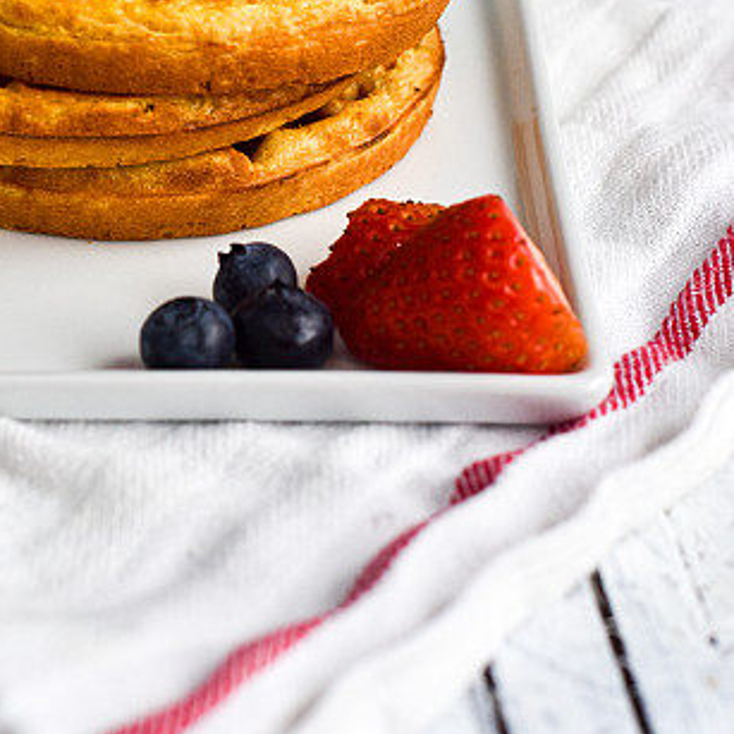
deeper object, the white square plate vs the spot at (575,27) ... spot at (575,27)
the red strawberry at (465,300) depth value (mm) ... 485
the spot at (625,402) camera range (mm) ... 498
the spot at (108,591) z-depth (mm) ... 462
the spot at (25,209) observed depth (mm) ... 526
